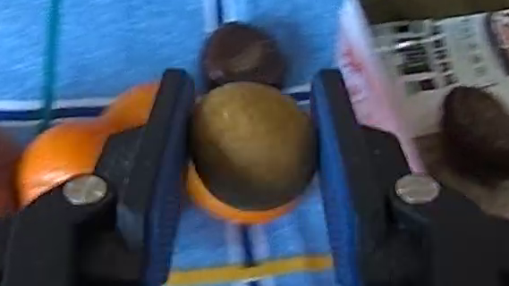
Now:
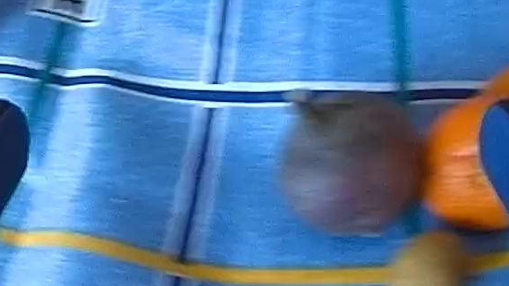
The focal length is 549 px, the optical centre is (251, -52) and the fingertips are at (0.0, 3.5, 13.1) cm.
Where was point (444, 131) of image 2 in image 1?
[26, 156]
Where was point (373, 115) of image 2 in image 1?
out of view
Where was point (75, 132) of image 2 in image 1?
out of view
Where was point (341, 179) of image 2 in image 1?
out of view
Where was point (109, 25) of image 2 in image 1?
out of view
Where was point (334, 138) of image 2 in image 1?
out of view
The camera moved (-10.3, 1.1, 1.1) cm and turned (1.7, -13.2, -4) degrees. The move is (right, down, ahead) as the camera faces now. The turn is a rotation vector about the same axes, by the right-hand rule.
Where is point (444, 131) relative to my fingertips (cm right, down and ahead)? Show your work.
In image 1: (26, 156)
Lens distortion: too large to triangulate
Estimated depth ≈ 16.3 cm
Right of the camera ≈ 6.3 cm
Down from the camera ≈ 6.0 cm
Offset = (right, down, depth) - fingertips = (6.3, 6.0, 16.3) - (0.0, 3.5, 13.1) = (6.3, 2.5, 3.2) cm
Is that point where the fingertips would close? no
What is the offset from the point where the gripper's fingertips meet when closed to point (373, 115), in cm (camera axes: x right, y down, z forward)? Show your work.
In image 1: out of view, so can't triangulate
Estimated depth ≈ 16.3 cm
Right of the camera ≈ 3.8 cm
Down from the camera ≈ 5.2 cm
Offset = (right, down, depth) - fingertips = (3.8, 5.2, 16.3) - (0.0, 3.5, 13.1) = (3.8, 1.7, 3.2) cm
Is that point where the fingertips would close? no
